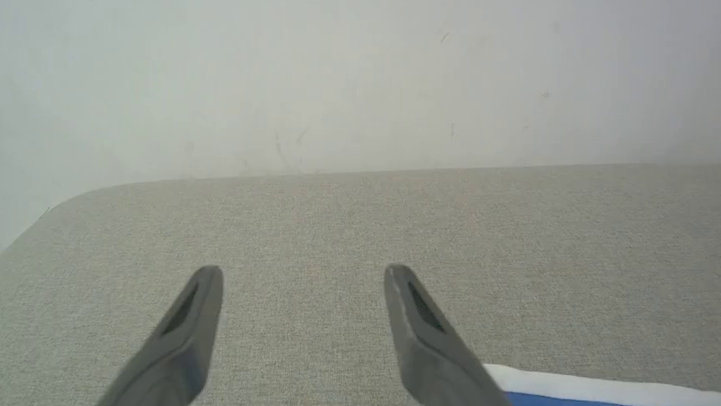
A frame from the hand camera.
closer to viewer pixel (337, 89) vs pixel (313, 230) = pixel (313, 230)
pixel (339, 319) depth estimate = 0.282 m
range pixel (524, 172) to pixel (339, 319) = 0.307 m
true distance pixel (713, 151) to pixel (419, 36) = 0.497 m
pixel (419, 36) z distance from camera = 0.579 m
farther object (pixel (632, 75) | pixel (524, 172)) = pixel (632, 75)
